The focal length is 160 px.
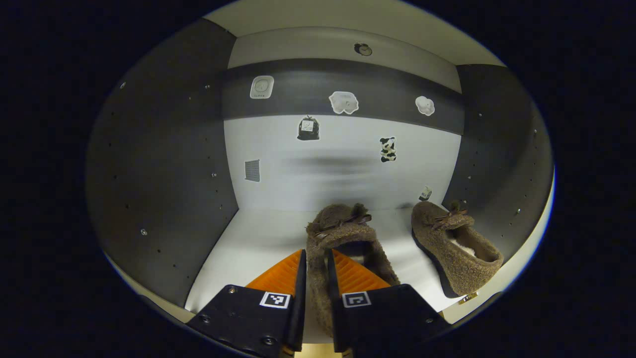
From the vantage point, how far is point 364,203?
299 mm

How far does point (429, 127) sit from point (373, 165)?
0.476 feet

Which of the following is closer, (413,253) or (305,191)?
(413,253)

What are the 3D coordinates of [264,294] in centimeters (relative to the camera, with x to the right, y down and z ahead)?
(-2.9, 6.9, 6.2)

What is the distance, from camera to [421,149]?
25.2 centimetres

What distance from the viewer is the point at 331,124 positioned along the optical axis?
0.231 m

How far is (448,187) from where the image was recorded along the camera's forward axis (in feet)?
0.955

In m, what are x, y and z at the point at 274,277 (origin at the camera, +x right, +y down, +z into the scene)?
(-0.031, 0.076, 0.090)

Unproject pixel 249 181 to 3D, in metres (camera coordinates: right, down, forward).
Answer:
(-0.125, 0.001, 0.271)

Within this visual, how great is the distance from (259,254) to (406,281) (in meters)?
0.206

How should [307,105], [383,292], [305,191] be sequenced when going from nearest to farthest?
[383,292]
[307,105]
[305,191]

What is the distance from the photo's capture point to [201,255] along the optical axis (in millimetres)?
156

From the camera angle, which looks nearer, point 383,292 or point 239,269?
point 383,292

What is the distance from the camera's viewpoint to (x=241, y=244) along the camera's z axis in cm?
20.8

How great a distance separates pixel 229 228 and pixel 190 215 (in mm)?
98

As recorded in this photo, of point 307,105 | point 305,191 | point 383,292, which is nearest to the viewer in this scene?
point 383,292

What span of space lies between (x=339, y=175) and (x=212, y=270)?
0.870 ft

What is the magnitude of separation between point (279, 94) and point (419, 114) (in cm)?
24.3

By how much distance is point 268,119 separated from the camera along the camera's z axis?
22.3 cm

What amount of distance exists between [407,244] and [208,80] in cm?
42.1

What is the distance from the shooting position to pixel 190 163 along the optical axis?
15.2 cm

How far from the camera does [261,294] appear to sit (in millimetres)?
62

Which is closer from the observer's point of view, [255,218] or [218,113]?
[218,113]
